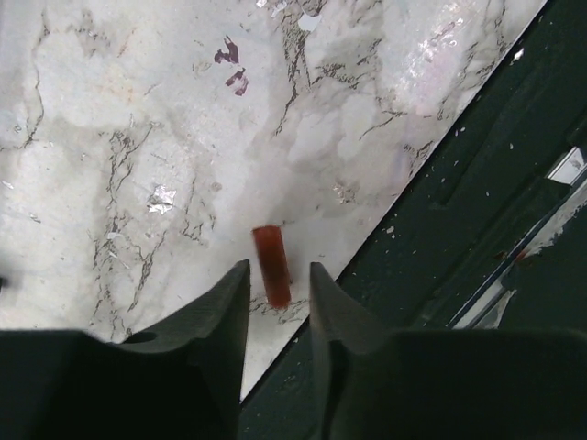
the small red cap at [271, 265] → point [61, 72] length:
11.7 cm.
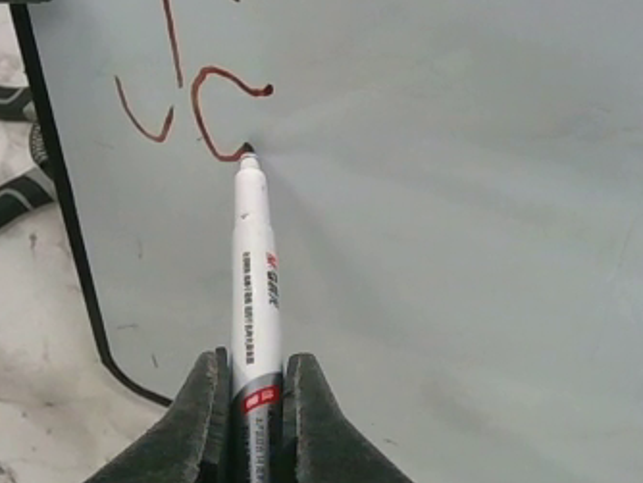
the marker at [258, 272] → the writing at [174, 16] length:
7.0 cm.
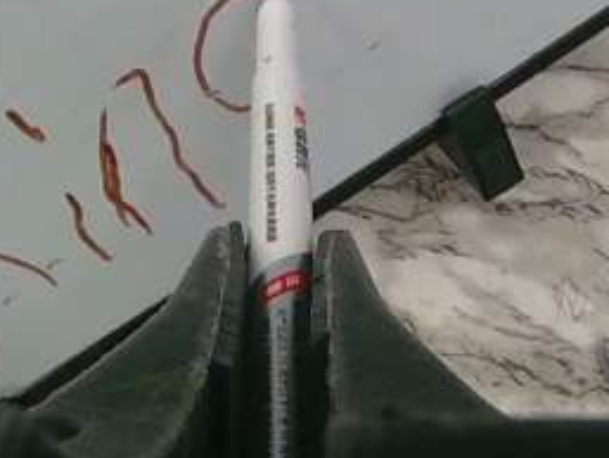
point [605, 366] → point [463, 210] length:
5.8 cm.
